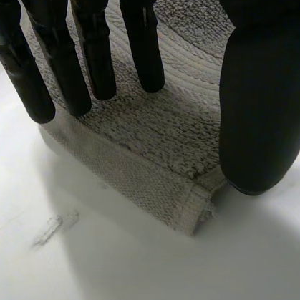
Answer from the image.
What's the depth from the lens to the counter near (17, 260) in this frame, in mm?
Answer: Depth: 129 millimeters.
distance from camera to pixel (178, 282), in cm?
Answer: Approximately 9.5 centimeters.
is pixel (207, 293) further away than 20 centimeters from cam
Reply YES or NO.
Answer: NO
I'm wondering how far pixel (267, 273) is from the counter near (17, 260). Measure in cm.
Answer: That's roughly 10.7 centimeters.
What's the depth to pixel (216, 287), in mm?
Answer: It's about 90 millimeters away.
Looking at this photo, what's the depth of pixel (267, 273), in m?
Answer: Roughly 0.088 meters from the viewpoint.
